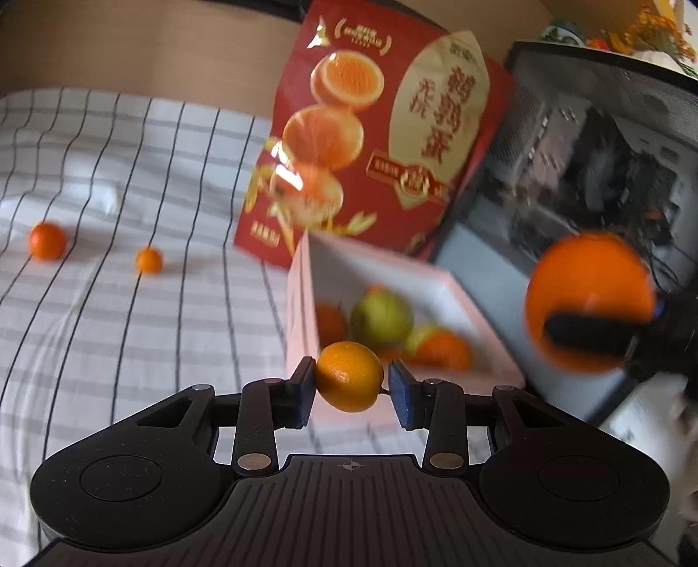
Q: Estimate the depth separation of the green fruit @ 382,321 relative to the striped sheet @ 131,327. (Unit: mm) Digits only.
A: 71
Q: I need to know if the dark open computer case @ 589,153 is closer than 100 mm to the camera. (Y/N)
A: N
Q: What distance is the small tangerine @ 349,377 from the camera at, in mm? Digits only.
A: 128
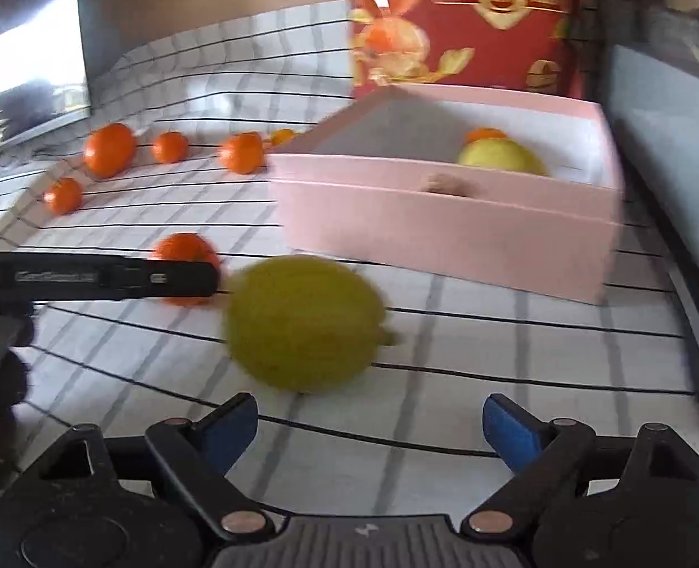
Q: Estimate the depth separation of the spot at 117,34 relative to the pink box @ 447,236. (Unit: mm) Digits only.
A: 310
Q: I need to know if the lemon @ 305,330 is closer than 90 mm to the camera. (Y/N)
A: N
Q: What distance is the spot at 435,88 from the camera at, in mm? Digits only.
A: 349
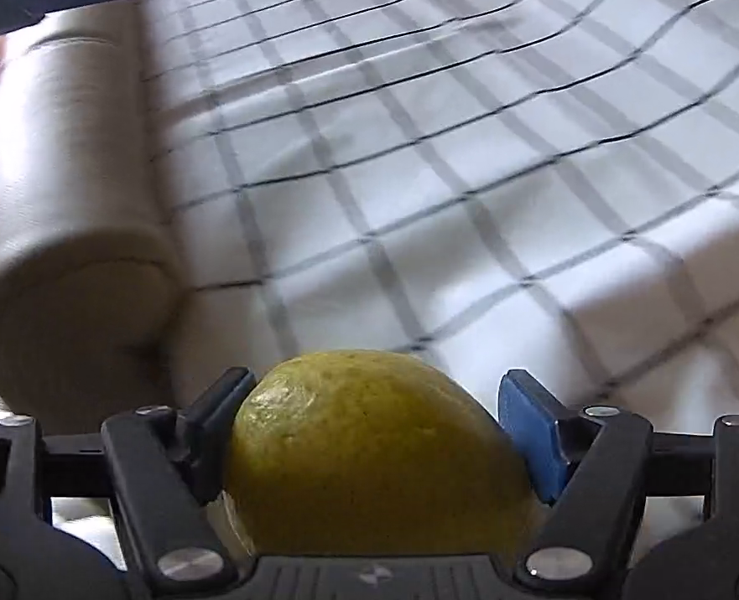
Q: Estimate the depth separation of the spot at 483,267 relative to the yellow-green fruit @ 377,457. (Unit: mm) Digits only.
A: 94
Q: I need to know if the spot at 35,186 is closer than 100 mm to the camera. (Y/N)
A: N
Q: What distance is the spot at 318,319 from the camera at, in mm? Digits only.
A: 194
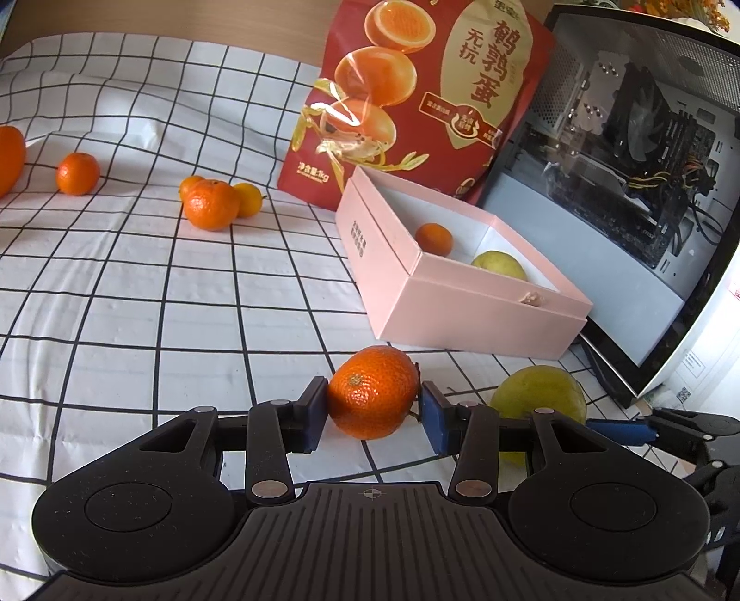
Q: I need to know if the checked cloth @ 139,301 is closer than 90 mm to the camera. (Y/N)
A: N
Q: What distance is the pink box @ 463,319 from the camera at, in mm? Digits only.
A: 233
